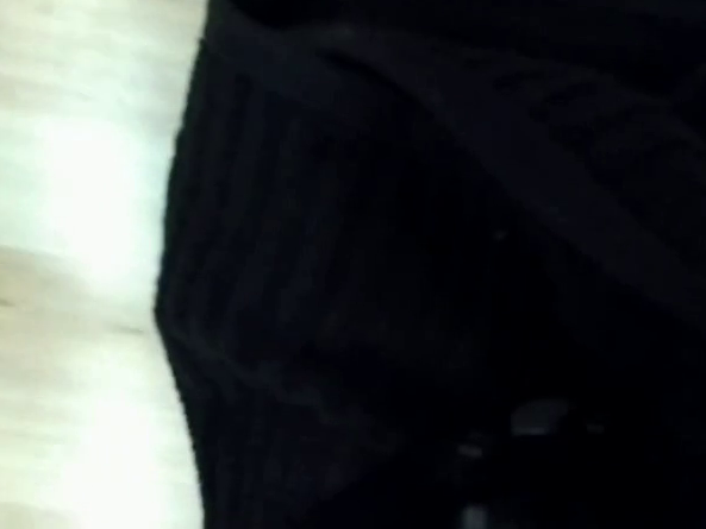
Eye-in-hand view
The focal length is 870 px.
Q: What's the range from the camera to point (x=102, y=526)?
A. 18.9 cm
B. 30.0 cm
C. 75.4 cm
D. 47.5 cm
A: A. 18.9 cm
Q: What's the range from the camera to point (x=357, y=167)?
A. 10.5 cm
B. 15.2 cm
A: B. 15.2 cm
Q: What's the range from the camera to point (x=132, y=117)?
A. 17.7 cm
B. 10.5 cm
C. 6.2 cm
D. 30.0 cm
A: A. 17.7 cm
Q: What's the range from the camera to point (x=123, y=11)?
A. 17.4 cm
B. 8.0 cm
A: A. 17.4 cm
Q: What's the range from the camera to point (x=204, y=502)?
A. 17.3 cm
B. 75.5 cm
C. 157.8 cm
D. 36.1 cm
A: A. 17.3 cm
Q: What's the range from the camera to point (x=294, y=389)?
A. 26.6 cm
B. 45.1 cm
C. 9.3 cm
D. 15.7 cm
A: D. 15.7 cm
